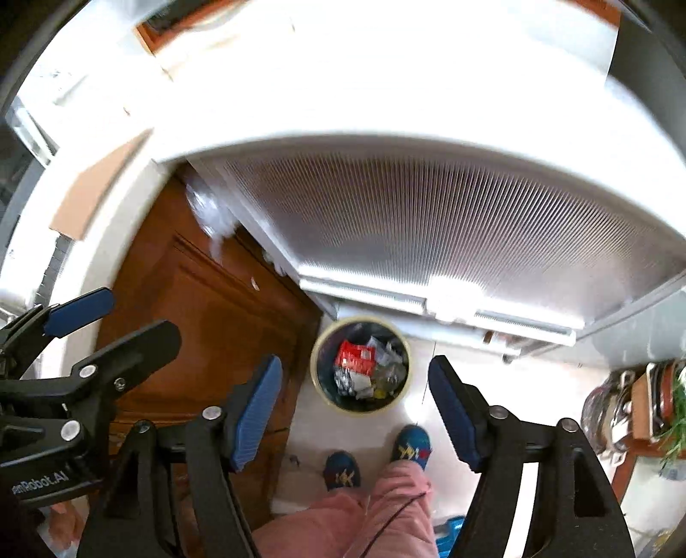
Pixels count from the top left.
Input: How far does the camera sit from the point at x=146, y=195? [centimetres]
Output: 21
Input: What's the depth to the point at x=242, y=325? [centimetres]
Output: 48
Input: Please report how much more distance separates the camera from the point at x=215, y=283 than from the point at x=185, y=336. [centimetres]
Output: 5
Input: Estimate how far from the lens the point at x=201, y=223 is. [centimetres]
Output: 32
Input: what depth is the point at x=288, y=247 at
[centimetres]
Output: 44
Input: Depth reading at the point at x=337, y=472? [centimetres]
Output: 68
